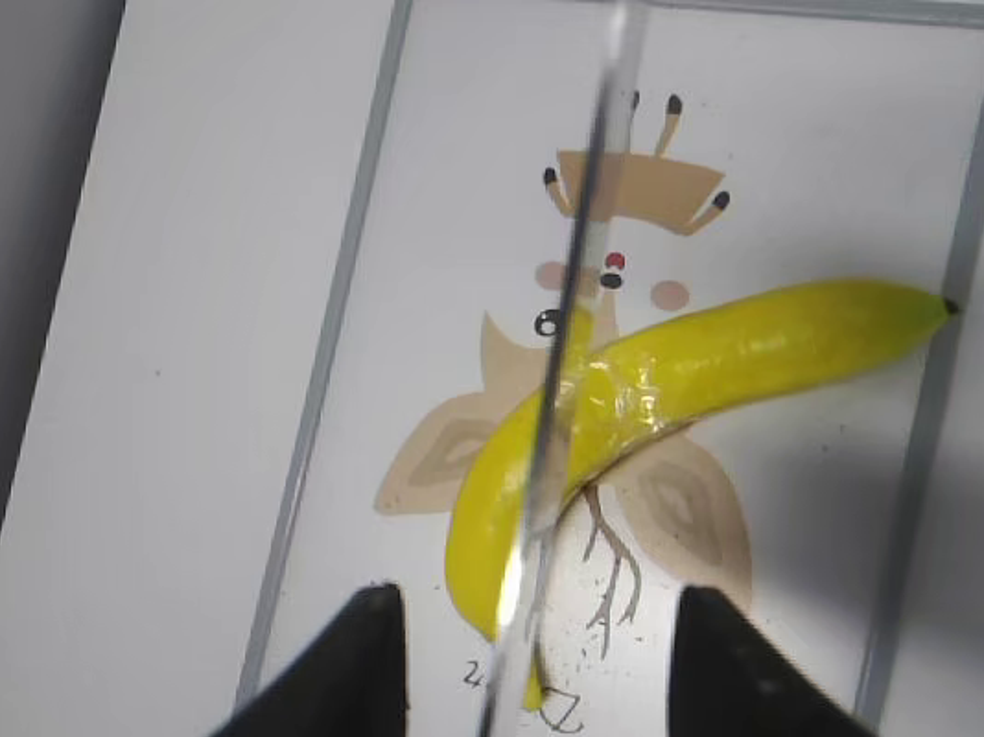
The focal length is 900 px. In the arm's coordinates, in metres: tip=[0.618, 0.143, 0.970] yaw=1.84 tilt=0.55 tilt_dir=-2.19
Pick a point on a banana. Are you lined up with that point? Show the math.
Banana: pixel (804, 336)
Going straight down, the gripper lands at: (742, 548)
Gap right in the picture ≈ 0.023 m
Gap up in the picture ≈ 0.065 m
Picture right, in the arm's axes = (cos(yaw), sin(yaw)) = (cos(1.84), sin(1.84)) = (-0.266, 0.964)
Picture up, in the arm's axes = (-sin(yaw), cos(yaw)) = (-0.964, -0.266)
Move = gap right × picture right + gap up × picture up = 0.023 × (-0.266, 0.964) + 0.065 × (-0.964, -0.266) = (-0.069, 0.005) m
New position = tip + move = (0.618, 0.143) + (-0.069, 0.005) = (0.549, 0.148) m
Length of the move = √((-0.069)² + 0.005²) = 0.069 m
Lined up (within 0.02 m)? 0.069 ≥ 0.02, so no
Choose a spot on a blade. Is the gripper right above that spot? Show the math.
Blade: pixel (526, 575)
Going straight down, the gripper lands at: (742, 548)
Gap right in the picture ≈ -0.068 m
Gap up in the picture ≈ -0.010 m
Picture right, in the arm's axes = (cos(yaw), sin(yaw)) = (cos(1.84), sin(1.84)) = (-0.266, 0.964)
Picture up, in the arm's axes = (-sin(yaw), cos(yaw)) = (-0.964, -0.266)
Move = gap right × picture right + gap up × picture up = -0.068 × (-0.266, 0.964) + (-0.010) × (-0.964, -0.266) = (0.028, -0.063) m
New position = tip + move = (0.618, 0.143) + (0.028, -0.063) = (0.646, 0.080) m
Length of the move = √(0.028² + (-0.063)²) = 0.069 m
Lined up (within 0.02 m)? 0.069 ≥ 0.02, so no
